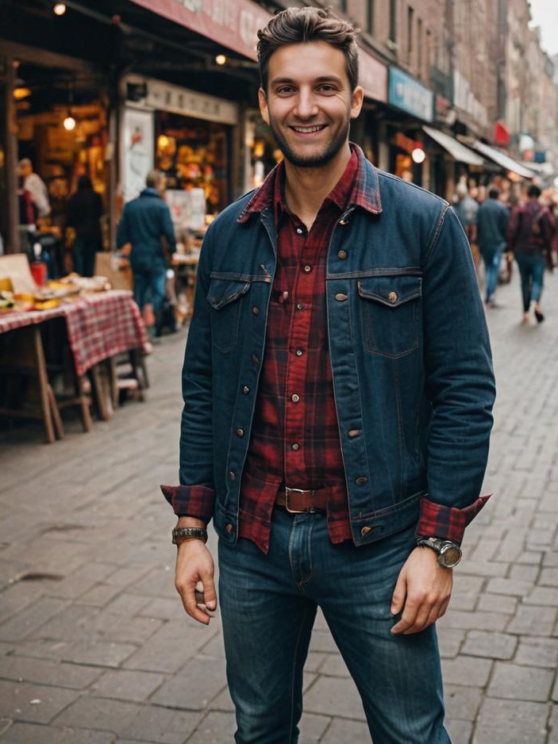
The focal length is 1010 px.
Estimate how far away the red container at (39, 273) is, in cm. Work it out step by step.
Opposite edges: (39, 261), (39, 286)
True span ~ 22.3 cm
Span in pixels = 286 - 261 = 25 px
Distance from the camera = focal length * true span / span in pixels = 1010 * 22.3 / 25 = 900.9 cm
